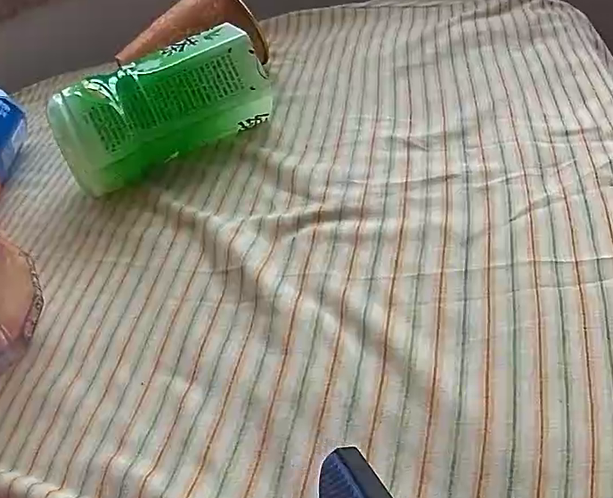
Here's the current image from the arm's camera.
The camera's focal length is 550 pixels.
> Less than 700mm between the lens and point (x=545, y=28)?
Yes.
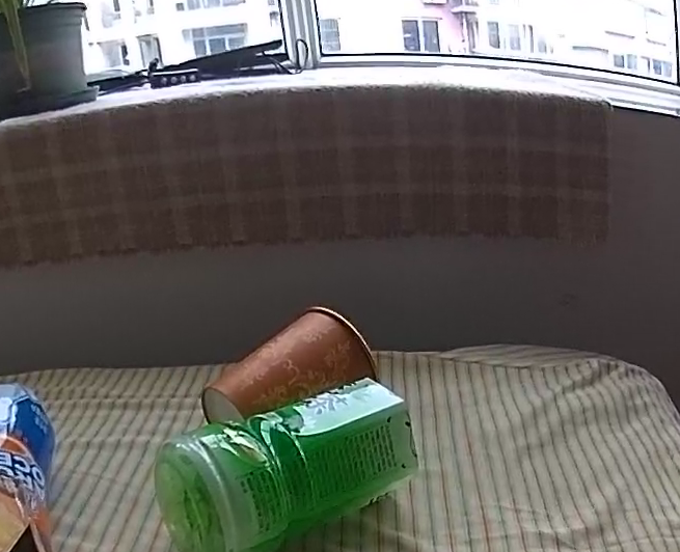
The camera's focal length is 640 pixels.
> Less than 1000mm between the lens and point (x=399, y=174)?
Yes.
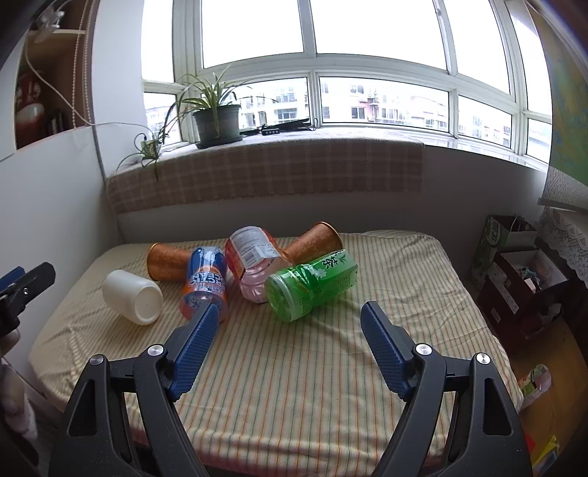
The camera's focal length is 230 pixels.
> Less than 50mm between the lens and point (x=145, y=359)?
No.
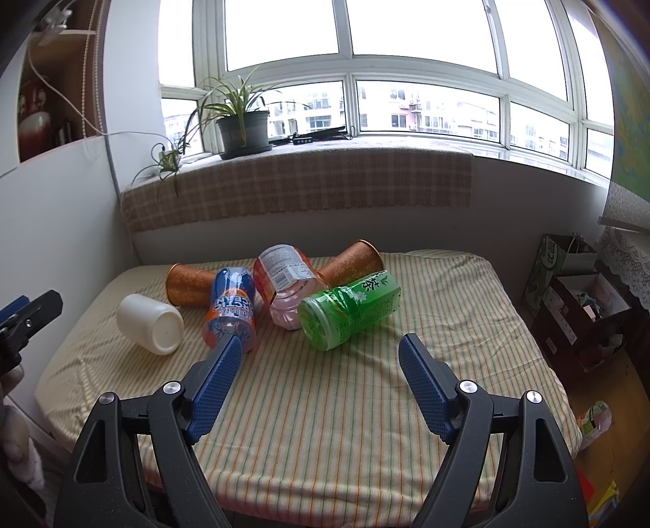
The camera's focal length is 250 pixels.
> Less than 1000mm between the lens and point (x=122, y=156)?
Yes.
